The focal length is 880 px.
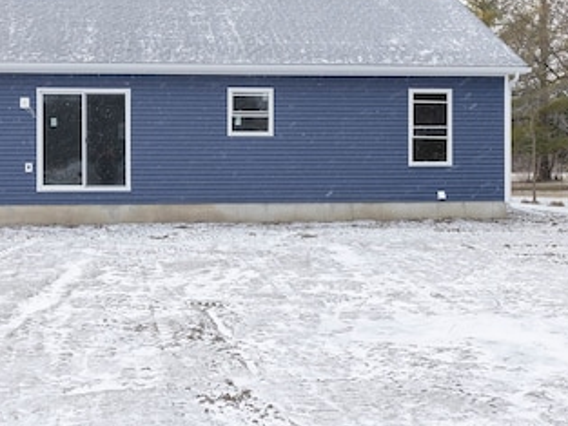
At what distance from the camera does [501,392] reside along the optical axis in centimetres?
512

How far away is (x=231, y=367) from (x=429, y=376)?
3.93ft

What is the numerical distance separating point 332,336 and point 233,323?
2.78 ft

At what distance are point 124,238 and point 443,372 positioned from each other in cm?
783

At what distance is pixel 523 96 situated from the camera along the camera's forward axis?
28.1m

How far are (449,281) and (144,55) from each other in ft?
25.1

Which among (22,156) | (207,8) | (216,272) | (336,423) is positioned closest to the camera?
(336,423)

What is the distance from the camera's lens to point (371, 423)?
178 inches

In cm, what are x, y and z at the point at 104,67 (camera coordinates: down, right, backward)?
(-238, -294, -1421)

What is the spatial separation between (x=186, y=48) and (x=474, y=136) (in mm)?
5263

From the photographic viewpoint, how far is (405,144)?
15531 millimetres

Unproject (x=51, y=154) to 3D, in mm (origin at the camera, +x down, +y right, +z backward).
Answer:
(-961, -3861, -14432)

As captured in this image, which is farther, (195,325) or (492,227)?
(492,227)

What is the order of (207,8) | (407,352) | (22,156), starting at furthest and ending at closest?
(207,8), (22,156), (407,352)

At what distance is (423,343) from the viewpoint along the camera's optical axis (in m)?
6.31

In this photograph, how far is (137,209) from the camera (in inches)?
581

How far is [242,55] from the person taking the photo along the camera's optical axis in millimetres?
14957

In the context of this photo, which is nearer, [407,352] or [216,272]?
[407,352]

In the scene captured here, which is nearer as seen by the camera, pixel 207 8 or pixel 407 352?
pixel 407 352

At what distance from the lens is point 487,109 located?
51.6 feet

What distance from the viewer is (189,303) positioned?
7.69 metres

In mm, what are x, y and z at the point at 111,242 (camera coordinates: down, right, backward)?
(405, -2400, -12202)

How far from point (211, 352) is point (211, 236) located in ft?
23.2
